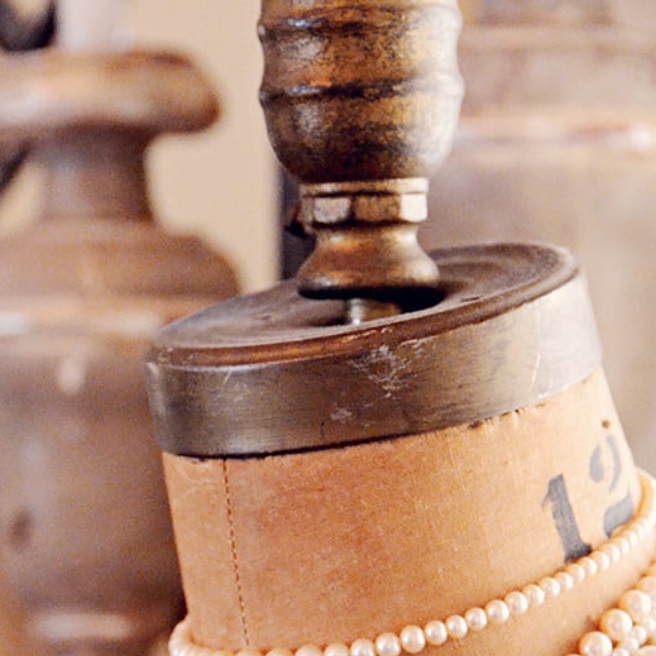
What's the camera depth reading for the black stenciled numeral at (x=565, y=520)? I need it in inches. Reply in plain English. Seen from the camera, the black stenciled numeral at (x=565, y=520) lies at a depth of 17 in.
